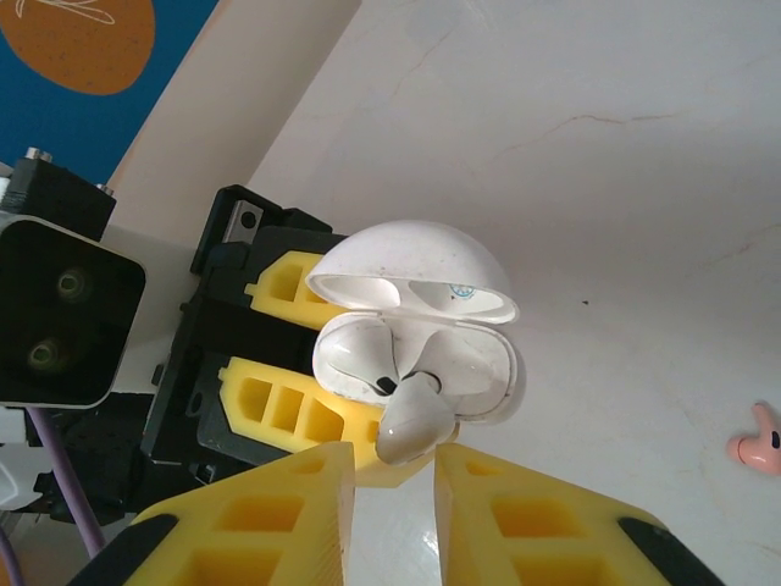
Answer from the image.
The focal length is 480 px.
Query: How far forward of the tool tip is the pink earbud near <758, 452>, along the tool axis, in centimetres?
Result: Approximately 9 cm.
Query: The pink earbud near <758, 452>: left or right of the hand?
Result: Pretty sure it's right.
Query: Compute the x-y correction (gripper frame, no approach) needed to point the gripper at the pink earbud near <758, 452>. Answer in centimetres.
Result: Move the gripper 17 cm to the right and 9 cm down.
